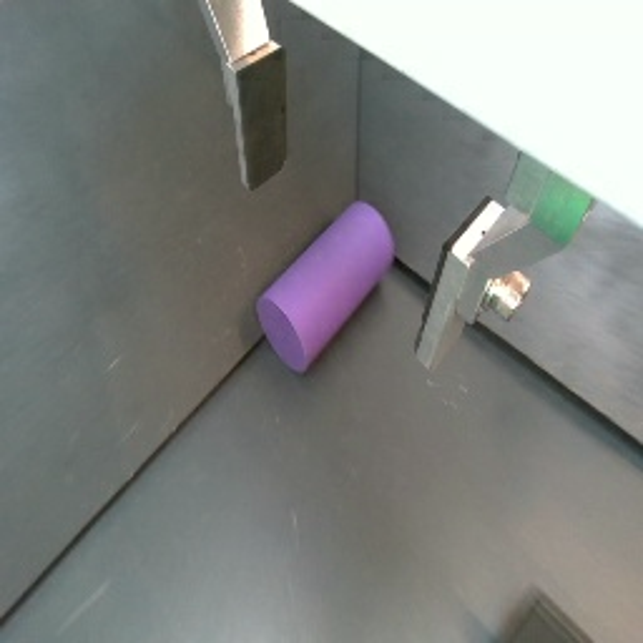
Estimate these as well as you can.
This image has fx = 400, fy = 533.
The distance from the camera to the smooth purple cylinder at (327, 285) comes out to 27 cm.
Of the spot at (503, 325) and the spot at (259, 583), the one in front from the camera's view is the spot at (259, 583).
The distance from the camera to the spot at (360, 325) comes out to 31 cm.
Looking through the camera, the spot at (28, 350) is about 22 cm away.
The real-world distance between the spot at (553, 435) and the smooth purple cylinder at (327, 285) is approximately 17 cm.
